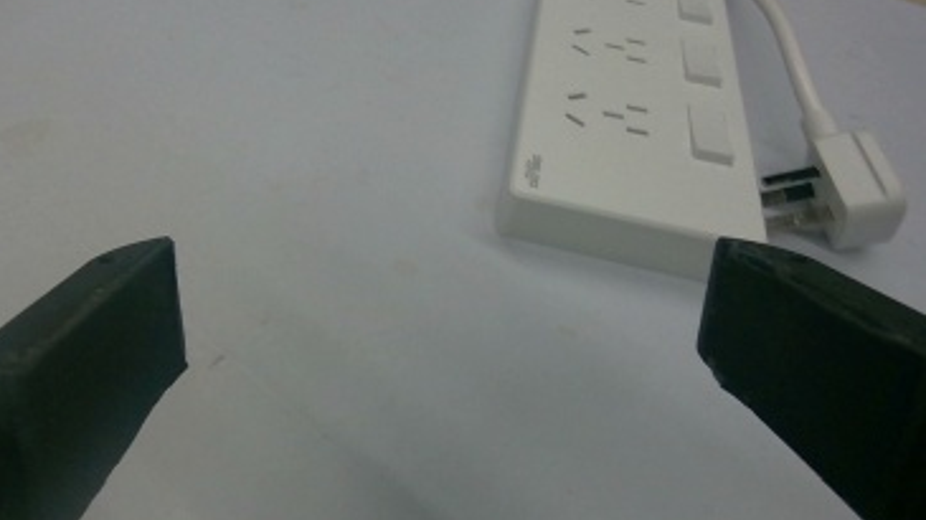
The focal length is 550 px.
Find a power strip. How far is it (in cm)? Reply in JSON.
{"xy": [632, 186], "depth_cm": 19.1}
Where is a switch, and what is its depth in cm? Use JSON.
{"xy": [711, 143], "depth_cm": 20.1}
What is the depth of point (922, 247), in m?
0.21
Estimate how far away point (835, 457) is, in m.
0.07
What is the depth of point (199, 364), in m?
0.17
